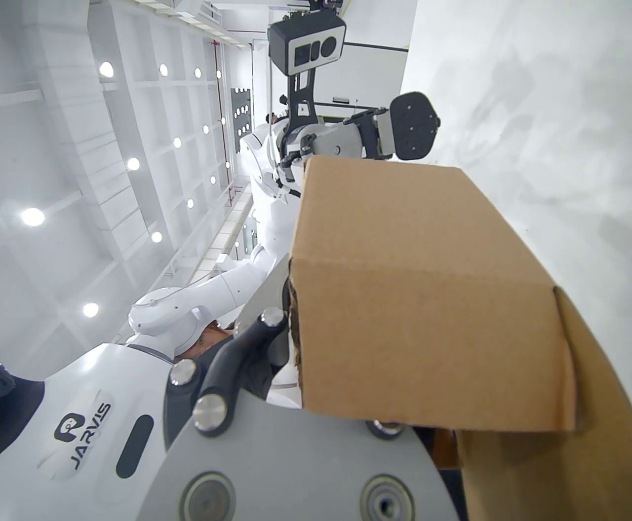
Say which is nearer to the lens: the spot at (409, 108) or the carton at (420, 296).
carton at (420, 296)
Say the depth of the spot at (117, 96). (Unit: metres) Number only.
3.806
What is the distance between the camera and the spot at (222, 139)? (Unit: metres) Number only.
6.474
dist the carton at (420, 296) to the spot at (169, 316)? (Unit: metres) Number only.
0.511
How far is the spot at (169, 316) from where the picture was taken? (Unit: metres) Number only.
0.454
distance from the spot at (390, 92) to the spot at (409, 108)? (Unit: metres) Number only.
1.290
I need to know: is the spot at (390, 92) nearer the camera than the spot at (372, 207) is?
no
